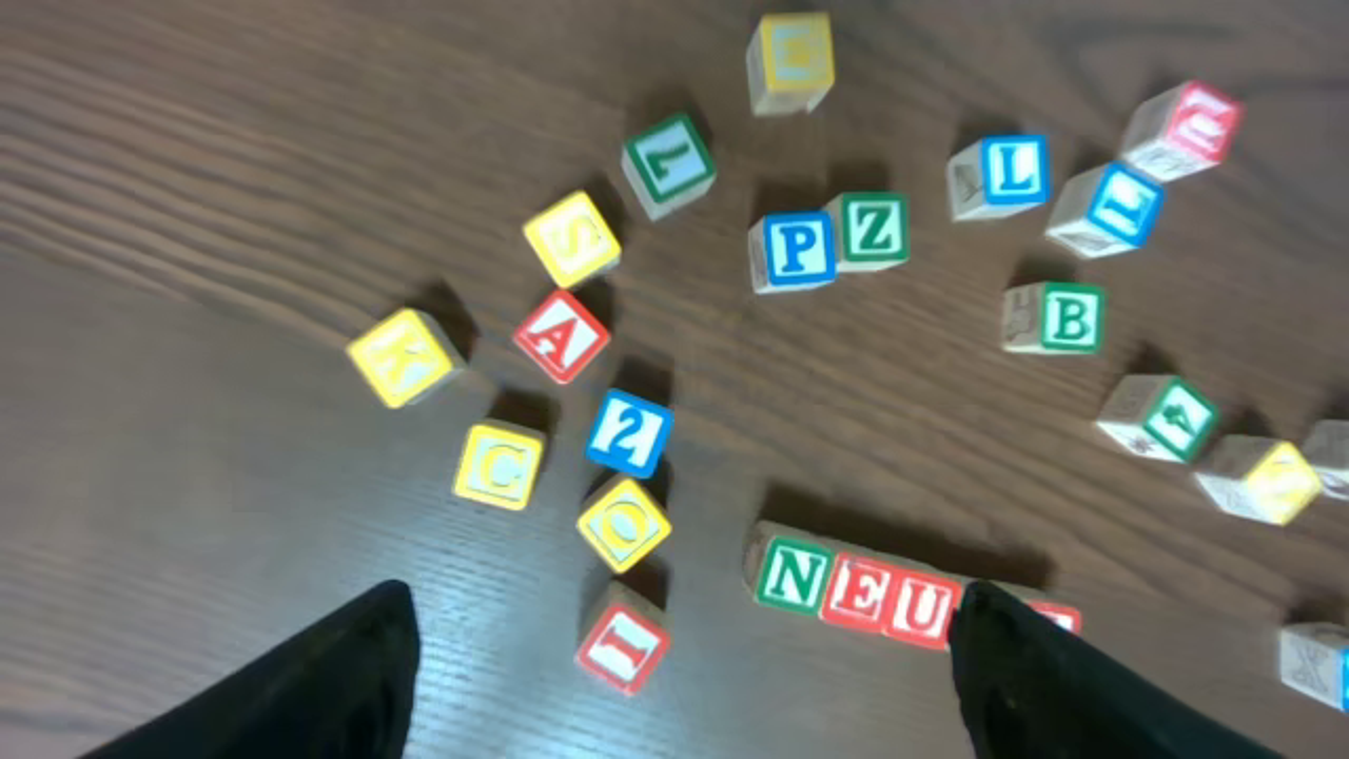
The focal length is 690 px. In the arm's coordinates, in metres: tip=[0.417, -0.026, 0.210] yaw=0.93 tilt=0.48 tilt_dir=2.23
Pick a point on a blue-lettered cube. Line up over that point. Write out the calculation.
Blue-lettered cube: at (793, 264)
Where the gripper would land: (613, 462)
Offset right in the image ≈ 0.075 m
Offset up in the image ≈ 0.083 m
Image right, in the arm's axes = (cos(yaw), sin(yaw)) = (cos(0.93), sin(0.93)) = (0.598, 0.802)
Image up, in the arm's axes = (-sin(yaw), cos(yaw)) = (-0.802, 0.598)
Move = offset right × image right + offset up × image up = 0.075 × (0.598, 0.802) + 0.083 × (-0.802, 0.598) = (-0.022, 0.110) m
Goal = tip + move = (0.417, -0.026) + (-0.022, 0.110) = (0.395, 0.084) m
Distance to move = √((-0.022)² + 0.110²) = 0.112 m
Lined up already (within 0.02 m)? 0.112 ≥ 0.02, so no
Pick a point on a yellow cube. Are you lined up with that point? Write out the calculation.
Yellow cube: at (574, 241)
Where the gripper would land: (613, 462)
Offset right in the image ≈ -0.017 m
Offset up in the image ≈ 0.091 m
Image right, in the arm's axes = (cos(yaw), sin(yaw)) = (cos(0.93), sin(0.93)) = (0.598, 0.802)
Image up, in the arm's axes = (-sin(yaw), cos(yaw)) = (-0.802, 0.598)
Move = offset right × image right + offset up × image up = -0.017 × (0.598, 0.802) + 0.091 × (-0.802, 0.598) = (-0.083, 0.041) m
Goal = tip + move = (0.417, -0.026) + (-0.083, 0.041) = (0.334, 0.015) m
Distance to move = √((-0.083)² + 0.041²) = 0.093 m
Lined up (within 0.02 m)? 0.093 ≥ 0.02, so no
